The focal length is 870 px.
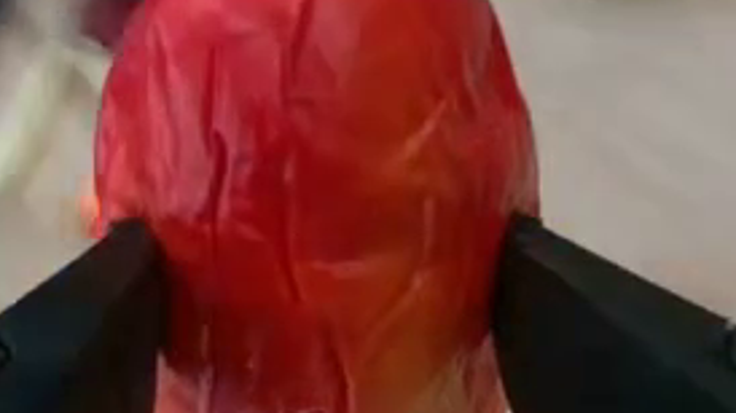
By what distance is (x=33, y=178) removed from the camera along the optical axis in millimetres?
524

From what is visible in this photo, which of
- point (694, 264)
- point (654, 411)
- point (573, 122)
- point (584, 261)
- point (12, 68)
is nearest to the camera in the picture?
point (654, 411)

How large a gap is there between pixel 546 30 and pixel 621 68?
0.108 ft

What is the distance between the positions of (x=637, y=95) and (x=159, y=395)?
0.241 meters

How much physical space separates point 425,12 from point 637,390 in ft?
0.128

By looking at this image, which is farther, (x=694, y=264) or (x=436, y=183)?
(x=694, y=264)

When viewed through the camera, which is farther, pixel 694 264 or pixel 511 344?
pixel 694 264

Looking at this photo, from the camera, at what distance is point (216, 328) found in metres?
0.094

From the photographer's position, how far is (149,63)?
0.090 metres

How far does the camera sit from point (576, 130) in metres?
0.316

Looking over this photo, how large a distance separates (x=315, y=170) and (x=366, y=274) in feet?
0.040

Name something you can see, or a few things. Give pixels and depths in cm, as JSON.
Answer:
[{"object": "elongated red-orange fruit", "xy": [310, 178], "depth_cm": 8.7}]

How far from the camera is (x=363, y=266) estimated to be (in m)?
0.090

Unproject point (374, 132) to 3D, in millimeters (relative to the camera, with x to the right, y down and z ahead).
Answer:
(0, -7, 86)

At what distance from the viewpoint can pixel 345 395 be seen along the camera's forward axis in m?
0.095

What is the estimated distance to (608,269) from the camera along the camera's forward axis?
0.094 metres

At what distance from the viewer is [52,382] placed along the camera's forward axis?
2.51 inches

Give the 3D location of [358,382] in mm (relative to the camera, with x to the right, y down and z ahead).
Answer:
(-1, 18, 95)
